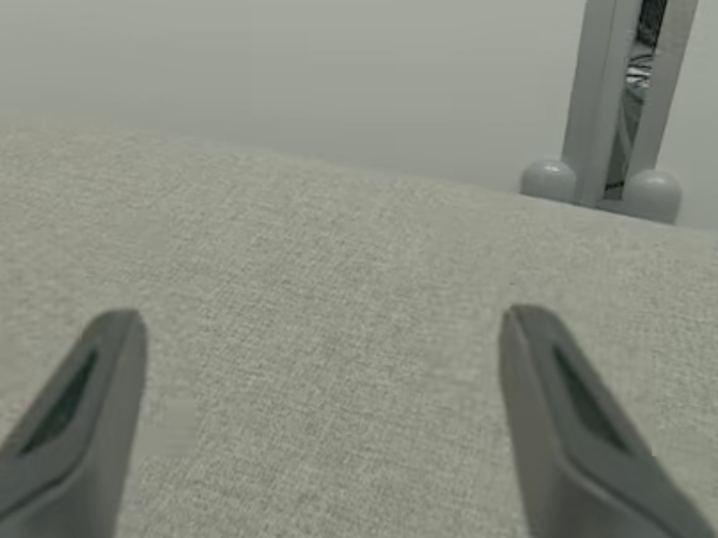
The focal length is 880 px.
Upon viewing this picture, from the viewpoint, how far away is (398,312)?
0.290 meters

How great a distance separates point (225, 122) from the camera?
72.7 centimetres

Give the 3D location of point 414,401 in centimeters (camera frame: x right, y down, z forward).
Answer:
(1.5, 3.8, 25.2)

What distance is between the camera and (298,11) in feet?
2.143

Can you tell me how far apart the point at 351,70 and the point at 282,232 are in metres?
0.362

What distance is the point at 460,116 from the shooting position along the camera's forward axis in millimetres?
660

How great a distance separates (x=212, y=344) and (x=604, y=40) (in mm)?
428

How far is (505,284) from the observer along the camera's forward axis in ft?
1.012

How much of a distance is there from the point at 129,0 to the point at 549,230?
47.6 cm

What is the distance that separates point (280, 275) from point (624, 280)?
0.400 ft

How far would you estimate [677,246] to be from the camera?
1.151 feet

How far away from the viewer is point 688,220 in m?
0.651

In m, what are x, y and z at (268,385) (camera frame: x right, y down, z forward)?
(-0.027, 0.034, 0.255)

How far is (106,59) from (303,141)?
0.187 m

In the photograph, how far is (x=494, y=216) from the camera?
1.167 feet

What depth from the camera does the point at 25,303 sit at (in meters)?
0.284

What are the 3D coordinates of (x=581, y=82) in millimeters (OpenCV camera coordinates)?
(153, -130, 620)

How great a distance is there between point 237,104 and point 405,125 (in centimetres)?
14.3
